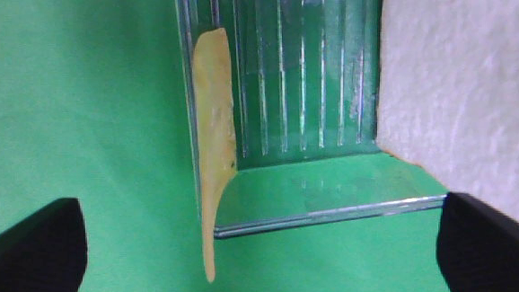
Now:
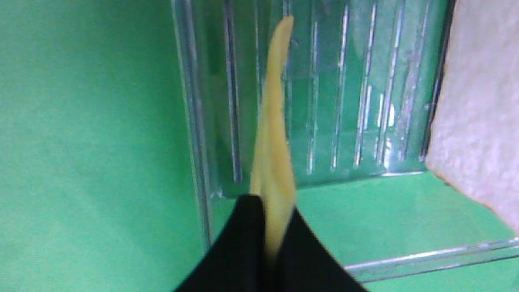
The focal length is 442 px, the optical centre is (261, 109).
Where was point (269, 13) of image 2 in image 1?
[246, 23]
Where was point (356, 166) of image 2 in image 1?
[321, 146]
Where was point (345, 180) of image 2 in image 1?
[314, 158]
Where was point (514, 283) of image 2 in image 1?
hidden
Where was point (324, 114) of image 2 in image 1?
[292, 102]
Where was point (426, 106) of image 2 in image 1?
[373, 97]
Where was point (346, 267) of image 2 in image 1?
[309, 213]
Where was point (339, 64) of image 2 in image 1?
[301, 62]
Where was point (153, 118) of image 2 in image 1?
[161, 104]
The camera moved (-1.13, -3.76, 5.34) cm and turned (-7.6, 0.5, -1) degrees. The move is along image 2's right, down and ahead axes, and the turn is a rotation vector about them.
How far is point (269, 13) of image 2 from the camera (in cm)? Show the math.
In image 1: (246, 23)
Lens distortion: small
Without the rotation = (246, 23) rotated by (7.6, -0.5, 1) degrees = (244, -40)
Shift in y = -40 − 13 = -53 px
Pixels from centre = -40 − 109 = -149 px
Depth = (focal length × move down − pixels from centre × move ahead) ÷ shift = (442 × (-3.76) − (-149) × 5.34) ÷ (-53) = (-1661.92 − (-795.66)) ÷ (-53) = -866.26 ÷ (-53) = 16.3 cm
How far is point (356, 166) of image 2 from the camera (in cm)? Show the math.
In image 1: (321, 146)
Lens distortion: small
Without the rotation = (321, 146) rotated by (7.6, -0.5, 1) degrees = (317, 88)
Shift in y = 88 − 166 = -78 px
Pixels from centre = 88 − 109 = -21 px
Depth = (focal length × move down − pixels from centre × move ahead) ÷ shift = (442 × (-3.76) − (-21) × 5.34) ÷ (-78) = (-1661.92 − (-112.14)) ÷ (-78) = -1549.78 ÷ (-78) = 19.9 cm
